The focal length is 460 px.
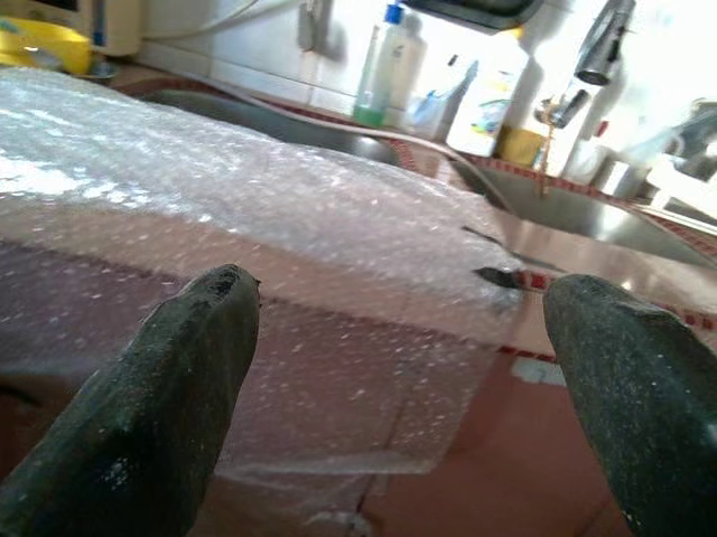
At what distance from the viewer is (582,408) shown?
0.290 feet

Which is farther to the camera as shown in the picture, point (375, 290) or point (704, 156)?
point (704, 156)

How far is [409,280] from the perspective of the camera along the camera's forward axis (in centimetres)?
35.7

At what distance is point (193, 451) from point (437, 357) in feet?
1.156

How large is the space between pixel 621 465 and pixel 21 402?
61.1 cm

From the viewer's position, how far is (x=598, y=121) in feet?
2.674

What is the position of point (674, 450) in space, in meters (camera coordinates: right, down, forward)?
(0.044, 0.026, 0.062)

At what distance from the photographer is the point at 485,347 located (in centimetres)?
39.5

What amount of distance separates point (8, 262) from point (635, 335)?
44.6cm

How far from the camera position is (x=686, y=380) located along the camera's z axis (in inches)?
2.47

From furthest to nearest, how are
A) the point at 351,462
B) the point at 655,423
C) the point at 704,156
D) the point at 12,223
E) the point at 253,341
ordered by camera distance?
the point at 704,156, the point at 351,462, the point at 12,223, the point at 253,341, the point at 655,423

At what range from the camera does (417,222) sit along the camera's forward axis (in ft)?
1.250

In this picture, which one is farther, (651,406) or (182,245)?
(182,245)

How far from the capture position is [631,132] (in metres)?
0.855

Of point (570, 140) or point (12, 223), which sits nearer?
point (12, 223)

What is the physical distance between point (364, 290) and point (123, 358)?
11.90 inches

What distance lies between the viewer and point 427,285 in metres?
0.360

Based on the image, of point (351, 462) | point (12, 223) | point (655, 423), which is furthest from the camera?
point (351, 462)

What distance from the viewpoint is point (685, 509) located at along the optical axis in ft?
0.200

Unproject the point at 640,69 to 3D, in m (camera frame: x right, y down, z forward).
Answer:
(0.514, -0.351, 0.825)

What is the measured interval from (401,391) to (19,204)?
1.142ft

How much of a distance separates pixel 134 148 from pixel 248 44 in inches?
21.30

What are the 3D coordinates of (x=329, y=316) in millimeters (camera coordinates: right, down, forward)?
(-25, 46, 382)
